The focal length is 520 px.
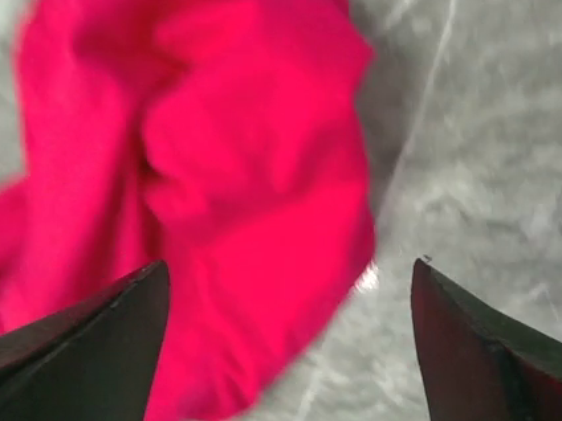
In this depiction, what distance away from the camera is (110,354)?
108 mm

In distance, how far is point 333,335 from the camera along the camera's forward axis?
11.05 inches

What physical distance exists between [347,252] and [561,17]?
138mm

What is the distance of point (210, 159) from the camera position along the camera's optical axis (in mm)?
230

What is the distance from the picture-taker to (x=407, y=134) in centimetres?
24.7

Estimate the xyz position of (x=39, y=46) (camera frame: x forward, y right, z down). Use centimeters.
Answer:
(25.2, -11.5, -7.8)

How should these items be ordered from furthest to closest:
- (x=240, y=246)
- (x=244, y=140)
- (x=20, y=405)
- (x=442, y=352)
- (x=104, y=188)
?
(x=240, y=246)
(x=104, y=188)
(x=244, y=140)
(x=442, y=352)
(x=20, y=405)

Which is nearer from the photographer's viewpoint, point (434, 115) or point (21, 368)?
point (21, 368)

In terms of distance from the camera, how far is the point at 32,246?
0.864 ft

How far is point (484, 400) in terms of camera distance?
85 mm

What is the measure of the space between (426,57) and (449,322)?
166 mm

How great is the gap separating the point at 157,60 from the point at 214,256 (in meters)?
0.103

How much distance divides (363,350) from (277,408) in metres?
0.067

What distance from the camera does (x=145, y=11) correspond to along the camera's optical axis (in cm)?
24.0

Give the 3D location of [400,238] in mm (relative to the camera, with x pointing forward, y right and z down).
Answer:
(258, 60, 14)

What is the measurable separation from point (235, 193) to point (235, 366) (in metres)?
0.103

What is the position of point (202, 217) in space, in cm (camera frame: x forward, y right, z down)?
(24.7, -3.7, 0.3)

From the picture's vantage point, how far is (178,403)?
0.296 metres

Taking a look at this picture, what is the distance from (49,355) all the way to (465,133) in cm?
20.5

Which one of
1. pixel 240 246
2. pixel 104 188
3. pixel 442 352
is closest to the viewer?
pixel 442 352

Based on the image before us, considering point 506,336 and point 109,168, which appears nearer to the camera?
point 506,336

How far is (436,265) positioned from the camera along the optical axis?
25.4 cm
